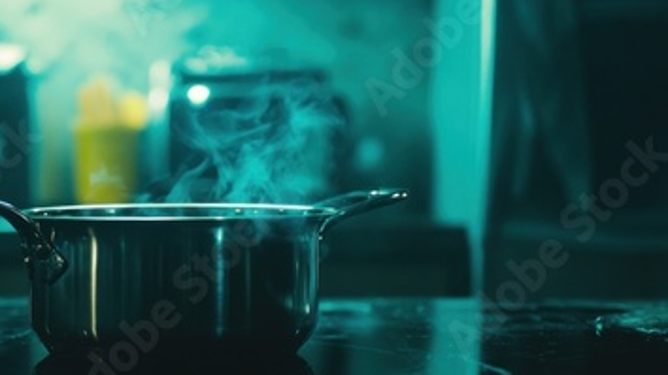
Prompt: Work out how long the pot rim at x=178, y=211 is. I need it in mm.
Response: ~219 mm.

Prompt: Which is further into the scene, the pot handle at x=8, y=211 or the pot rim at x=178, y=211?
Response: The pot rim.

